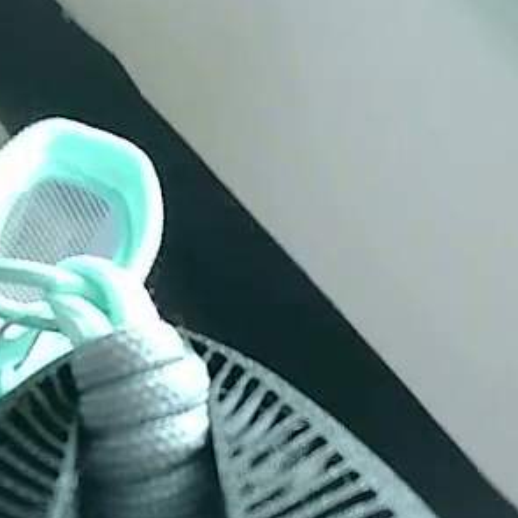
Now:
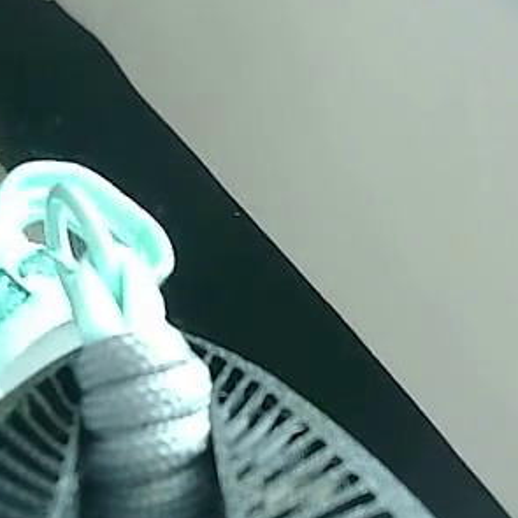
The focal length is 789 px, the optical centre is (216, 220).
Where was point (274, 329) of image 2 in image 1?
[265, 314]
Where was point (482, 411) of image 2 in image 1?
[448, 389]
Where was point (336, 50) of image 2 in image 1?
[324, 64]
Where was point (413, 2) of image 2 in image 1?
[390, 24]
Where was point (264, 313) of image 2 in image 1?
[256, 300]
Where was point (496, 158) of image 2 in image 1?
[460, 160]
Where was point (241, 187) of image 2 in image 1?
[237, 187]
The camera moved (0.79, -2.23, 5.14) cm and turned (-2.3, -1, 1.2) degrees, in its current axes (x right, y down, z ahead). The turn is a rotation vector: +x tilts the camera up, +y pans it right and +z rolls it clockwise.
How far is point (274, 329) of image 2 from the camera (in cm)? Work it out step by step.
Match in image 1: (265, 314)
Lens distortion: small
With the camera's turn undone = (265, 314) rotated by (2.3, 1, -1.2) degrees = (280, 281)
Disparity in y = 281 - 329 = -48 px
Pixels from centre = 281 - 220 = 61 px
Depth = (focal length * move down - pixels from centre * move ahead) / disparity = (789 * (-2.23) - 61 * 5.14) / (-48) = (-1759.47 - 313.54) / (-48) = -2073.01 / (-48) = 43.2 cm
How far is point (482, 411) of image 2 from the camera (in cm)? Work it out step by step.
Match in image 1: (448, 389)
Lens distortion: small
With the camera's turn undone = (448, 389) rotated by (2.3, 1, -1.2) degrees = (464, 352)
Disparity in y = 352 - 411 = -59 px
Pixels from centre = 352 - 220 = 132 px
Depth = (focal length * move down - pixels from centre * move ahead) / disparity = (789 * (-2.23) - 132 * 5.14) / (-59) = (-1759.47 - 678.48) / (-59) = -2437.95 / (-59) = 41.3 cm
